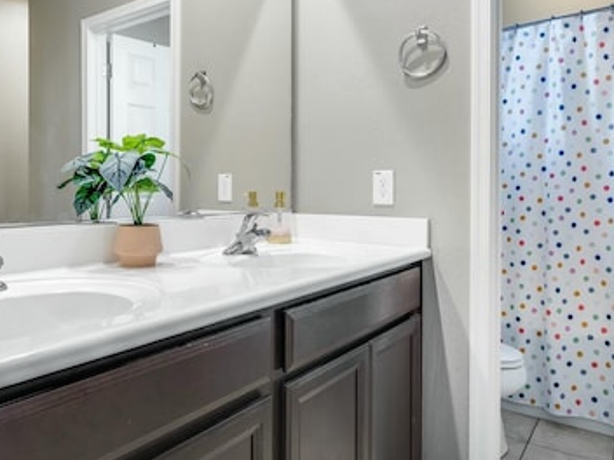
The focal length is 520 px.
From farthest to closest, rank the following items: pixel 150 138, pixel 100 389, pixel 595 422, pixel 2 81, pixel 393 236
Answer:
pixel 595 422 → pixel 393 236 → pixel 150 138 → pixel 2 81 → pixel 100 389

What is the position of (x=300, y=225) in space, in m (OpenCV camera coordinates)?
(-0.03, -0.02, 2.02)

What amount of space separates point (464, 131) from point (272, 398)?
1.03 metres

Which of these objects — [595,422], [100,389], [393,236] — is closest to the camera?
[100,389]

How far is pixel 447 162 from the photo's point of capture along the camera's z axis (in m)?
1.70

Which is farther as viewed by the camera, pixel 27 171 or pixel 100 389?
pixel 27 171

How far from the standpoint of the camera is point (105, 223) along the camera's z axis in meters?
1.34

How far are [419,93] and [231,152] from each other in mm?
667

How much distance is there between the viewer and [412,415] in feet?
5.60

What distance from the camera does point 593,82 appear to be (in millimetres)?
2424

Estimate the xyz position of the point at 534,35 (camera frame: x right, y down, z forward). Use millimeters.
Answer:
(1081, -939, 2564)

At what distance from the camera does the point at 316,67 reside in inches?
76.7

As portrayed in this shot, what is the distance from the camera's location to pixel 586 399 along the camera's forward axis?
97.7 inches

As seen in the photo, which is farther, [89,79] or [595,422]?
[595,422]

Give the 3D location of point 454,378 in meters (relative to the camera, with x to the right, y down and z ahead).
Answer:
(0.46, 0.47, 1.74)

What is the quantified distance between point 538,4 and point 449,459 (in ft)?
7.22

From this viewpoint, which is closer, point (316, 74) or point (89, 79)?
point (89, 79)

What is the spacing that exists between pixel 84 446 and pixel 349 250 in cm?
118

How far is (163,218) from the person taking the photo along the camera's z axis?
158 centimetres

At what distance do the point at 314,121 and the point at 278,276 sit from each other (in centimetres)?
96

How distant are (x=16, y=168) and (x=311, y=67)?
3.77 feet

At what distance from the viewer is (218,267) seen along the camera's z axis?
4.45 feet

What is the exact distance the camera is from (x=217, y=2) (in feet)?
5.73
